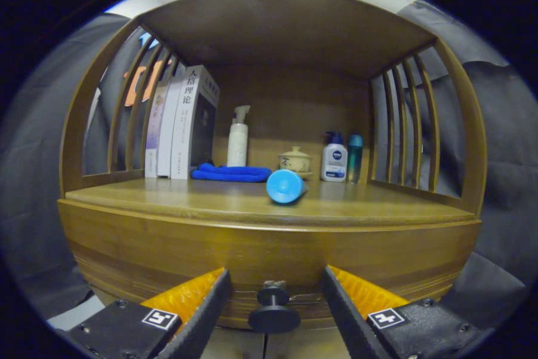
Camera-to-blue cloth seen at x=223, y=173 range, in mm?
=> Approx. 339 millimetres.
Can you tell whether the light blue tube seen at x=286, y=187 is broader than 20 millimetres? Yes or no?
=> Yes.
Range to the small pot seen at x=294, y=161, in mm?
=> Approx. 407 millimetres.
